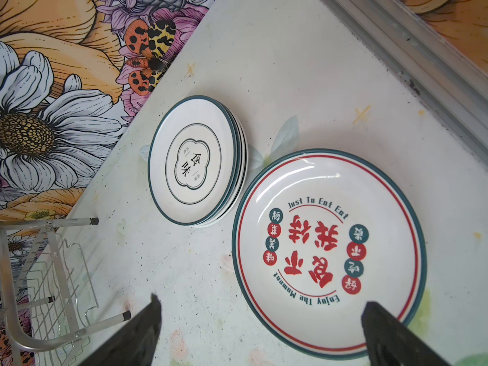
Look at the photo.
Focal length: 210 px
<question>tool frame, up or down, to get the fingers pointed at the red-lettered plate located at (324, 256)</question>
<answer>down</answer>
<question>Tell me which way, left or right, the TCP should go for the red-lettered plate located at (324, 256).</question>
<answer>right</answer>
